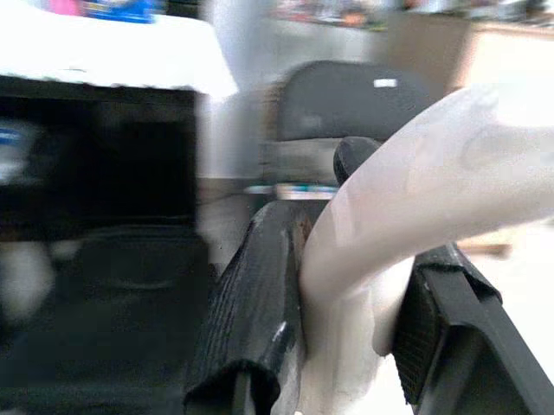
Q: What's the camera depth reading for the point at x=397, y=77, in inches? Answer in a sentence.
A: Seen from the camera, the point at x=397, y=77 lies at a depth of 33.6 inches.
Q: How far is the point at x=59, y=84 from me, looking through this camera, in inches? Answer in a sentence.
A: From the viewpoint of this photo, the point at x=59, y=84 is 26.9 inches away.
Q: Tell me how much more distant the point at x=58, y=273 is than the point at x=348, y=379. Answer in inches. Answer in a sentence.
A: Taking the point at x=348, y=379 as the reference, the point at x=58, y=273 is farther away by 29.3 inches.
